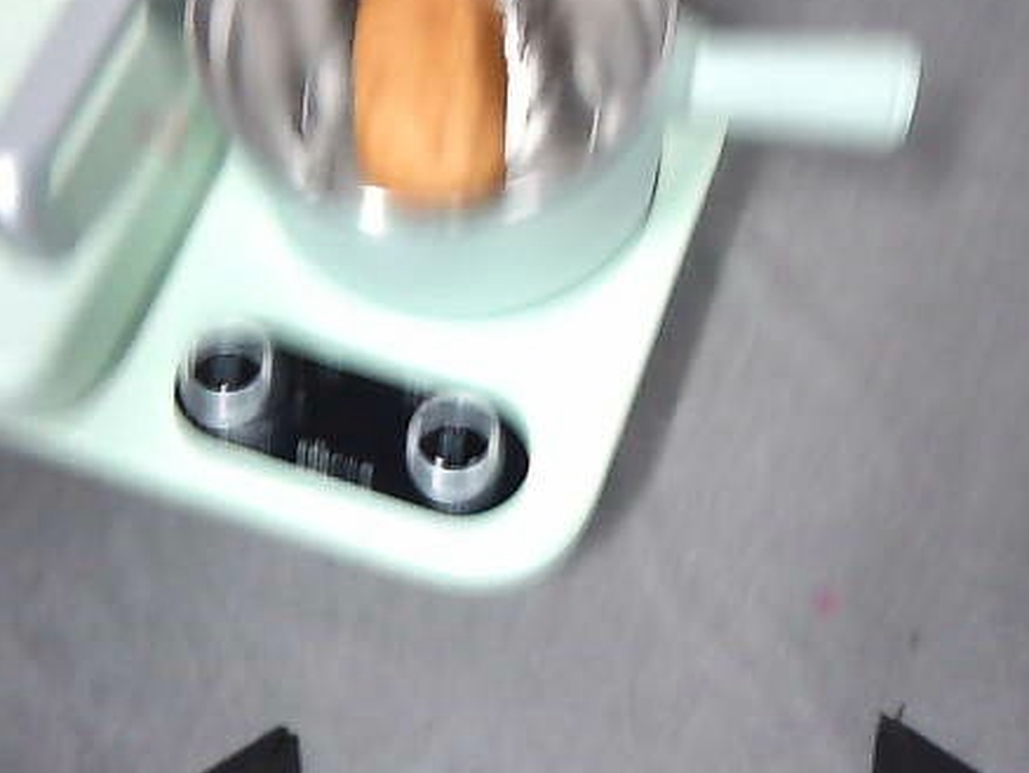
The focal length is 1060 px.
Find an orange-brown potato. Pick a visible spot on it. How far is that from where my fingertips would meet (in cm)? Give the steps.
Where the fingertips would meet: pixel (591, 760), depth ≈ 12.3 cm
Orange-brown potato: pixel (428, 76), depth ≈ 33.6 cm
Forward = object depth − fingertip depth = 33.6 − 12.3 = 21.3 cm
Right of the fingertips ≈ -5.0 cm
Down from the fingertips ≈ -16.6 cm
Straight-line distance = √(forward² + right² + down²) = √(21.3² + (-5.0)² + (-16.6)²) = 27.5 cm
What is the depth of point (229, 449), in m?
0.389
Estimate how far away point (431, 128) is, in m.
0.341
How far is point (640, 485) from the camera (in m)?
0.442
